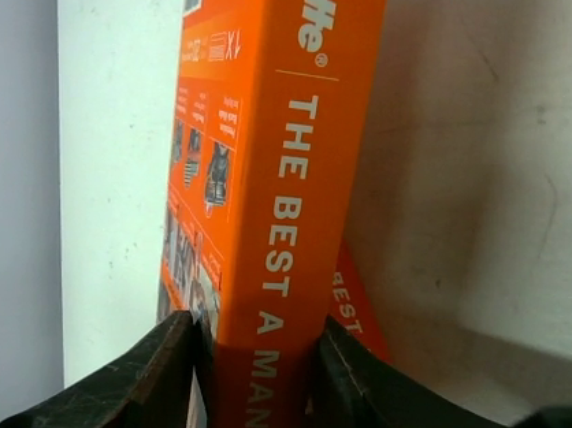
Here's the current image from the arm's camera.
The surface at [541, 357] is 0 cm above the table.
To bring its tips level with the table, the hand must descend 5 cm.
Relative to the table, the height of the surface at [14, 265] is 4 cm.
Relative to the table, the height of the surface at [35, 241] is 2 cm.
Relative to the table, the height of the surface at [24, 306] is 3 cm.
